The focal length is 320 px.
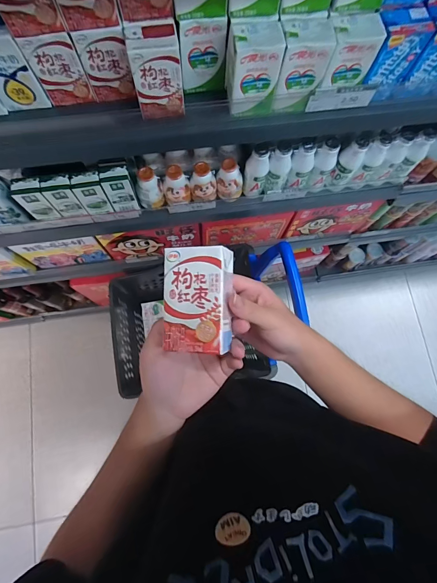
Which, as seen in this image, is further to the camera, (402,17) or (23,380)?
(23,380)

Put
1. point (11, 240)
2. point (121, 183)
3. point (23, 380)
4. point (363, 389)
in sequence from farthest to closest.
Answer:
point (23, 380), point (11, 240), point (121, 183), point (363, 389)

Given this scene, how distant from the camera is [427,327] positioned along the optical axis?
1.478 m

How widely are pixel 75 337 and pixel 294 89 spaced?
143.7 cm

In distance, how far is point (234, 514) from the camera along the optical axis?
0.254m

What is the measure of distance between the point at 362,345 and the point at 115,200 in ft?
4.172

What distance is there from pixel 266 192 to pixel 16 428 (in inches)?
56.24

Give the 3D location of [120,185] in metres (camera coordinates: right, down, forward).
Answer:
(-0.195, -0.211, 0.639)

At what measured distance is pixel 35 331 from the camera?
1.410 meters

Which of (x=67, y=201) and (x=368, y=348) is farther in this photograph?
(x=368, y=348)

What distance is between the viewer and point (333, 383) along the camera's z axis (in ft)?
1.219

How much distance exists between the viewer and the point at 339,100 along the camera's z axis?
0.484 m

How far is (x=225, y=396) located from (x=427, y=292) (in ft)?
4.541

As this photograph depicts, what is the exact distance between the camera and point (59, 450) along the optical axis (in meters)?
1.408

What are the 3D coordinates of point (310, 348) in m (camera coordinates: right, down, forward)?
(0.105, 0.065, 0.367)

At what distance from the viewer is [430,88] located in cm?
49.6

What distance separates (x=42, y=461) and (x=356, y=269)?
1555mm

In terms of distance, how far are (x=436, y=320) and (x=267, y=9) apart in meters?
1.513

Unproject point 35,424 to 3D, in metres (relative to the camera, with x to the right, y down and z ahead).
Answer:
(-0.766, 0.557, 1.352)

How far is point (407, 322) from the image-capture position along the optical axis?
148.8cm

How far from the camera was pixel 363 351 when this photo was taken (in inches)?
58.36

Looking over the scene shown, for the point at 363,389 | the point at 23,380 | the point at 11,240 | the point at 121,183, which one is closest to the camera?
the point at 363,389

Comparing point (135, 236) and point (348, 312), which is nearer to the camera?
point (135, 236)
